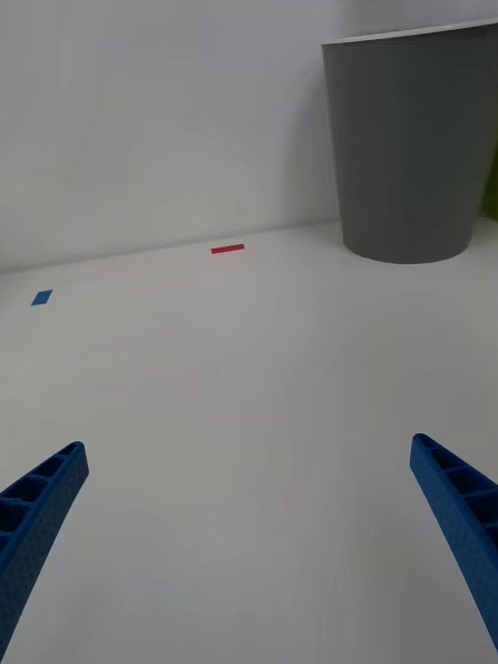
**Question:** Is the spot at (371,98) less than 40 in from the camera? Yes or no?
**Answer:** yes

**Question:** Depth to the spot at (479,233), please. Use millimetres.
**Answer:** approx. 576 mm

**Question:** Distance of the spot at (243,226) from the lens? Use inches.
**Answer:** approx. 25.8 in

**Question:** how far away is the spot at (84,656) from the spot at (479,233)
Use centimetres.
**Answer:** approx. 60.5 cm

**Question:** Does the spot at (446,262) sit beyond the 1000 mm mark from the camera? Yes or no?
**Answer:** no

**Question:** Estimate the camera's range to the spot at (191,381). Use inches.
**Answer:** approx. 14.9 in

